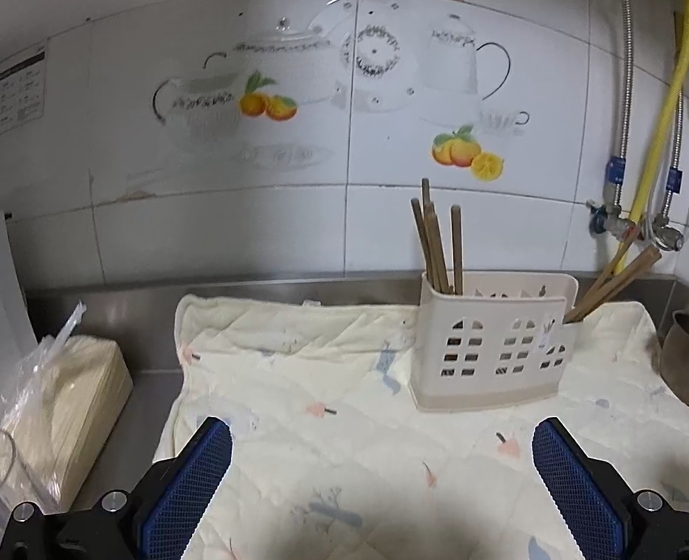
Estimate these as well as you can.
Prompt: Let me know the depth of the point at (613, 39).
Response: It's 36.8 centimetres away.

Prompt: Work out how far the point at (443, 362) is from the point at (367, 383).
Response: It's about 10.5 centimetres.

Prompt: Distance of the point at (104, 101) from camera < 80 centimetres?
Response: yes

